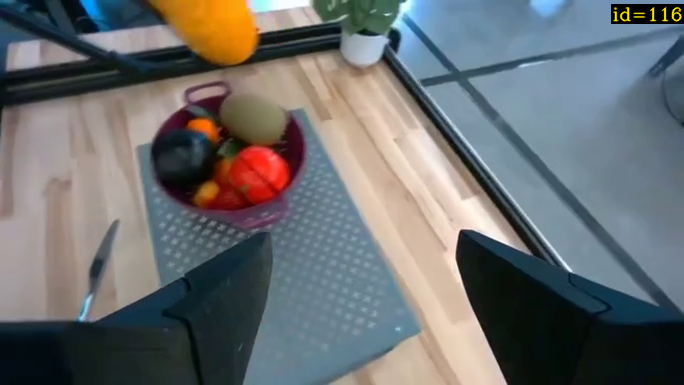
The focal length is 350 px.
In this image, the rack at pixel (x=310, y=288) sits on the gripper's left.
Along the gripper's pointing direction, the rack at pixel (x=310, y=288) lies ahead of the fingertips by 7.7 in.
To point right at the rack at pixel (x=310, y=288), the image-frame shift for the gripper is down.
